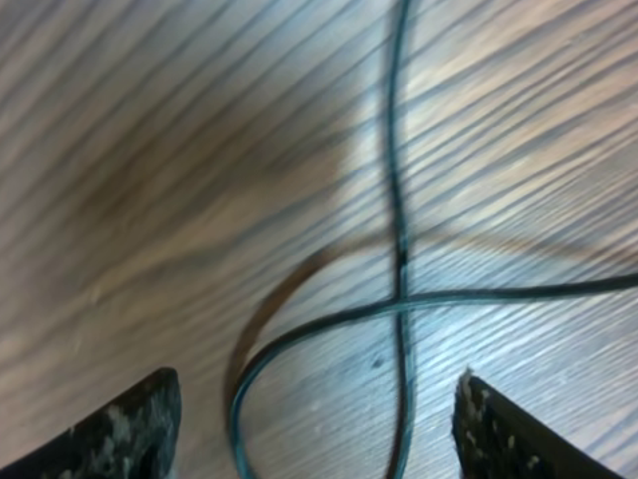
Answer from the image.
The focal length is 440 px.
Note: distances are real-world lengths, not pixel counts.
point [496, 27] to point [317, 169] dist: 2.6 inches
closer to camera (point [447, 383] vs point [363, 221]): point [363, 221]
point [586, 212] camera distance: 5.8 inches
line length point [586, 212] to point [482, 123]: 2.0 inches
point [482, 123] camera distance: 5.3 inches
